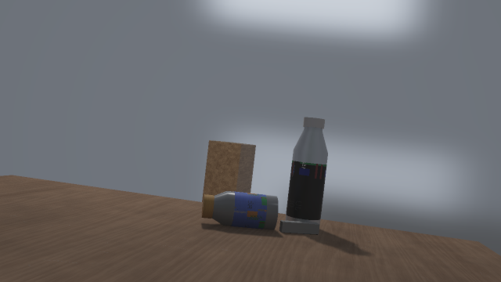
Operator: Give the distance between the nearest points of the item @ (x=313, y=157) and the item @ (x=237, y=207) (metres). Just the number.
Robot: 0.03
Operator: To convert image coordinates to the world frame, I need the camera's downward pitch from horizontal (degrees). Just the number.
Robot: 0
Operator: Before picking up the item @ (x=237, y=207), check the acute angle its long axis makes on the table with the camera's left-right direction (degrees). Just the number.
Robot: 8
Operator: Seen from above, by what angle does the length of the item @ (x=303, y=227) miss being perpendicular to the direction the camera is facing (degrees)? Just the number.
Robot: 16
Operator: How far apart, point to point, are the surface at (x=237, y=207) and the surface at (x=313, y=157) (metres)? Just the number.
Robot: 0.13
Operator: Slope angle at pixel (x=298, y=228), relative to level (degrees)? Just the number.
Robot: 90
